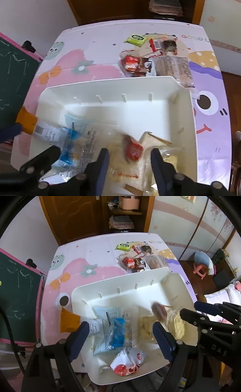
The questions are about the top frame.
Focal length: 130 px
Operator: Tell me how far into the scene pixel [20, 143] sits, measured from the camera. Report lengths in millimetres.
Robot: 329
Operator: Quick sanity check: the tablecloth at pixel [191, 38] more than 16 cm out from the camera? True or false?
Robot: True.
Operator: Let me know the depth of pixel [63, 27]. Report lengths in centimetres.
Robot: 127.0
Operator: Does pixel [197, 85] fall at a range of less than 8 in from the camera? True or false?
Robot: False.
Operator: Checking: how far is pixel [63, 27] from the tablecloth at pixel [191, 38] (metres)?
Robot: 1.402
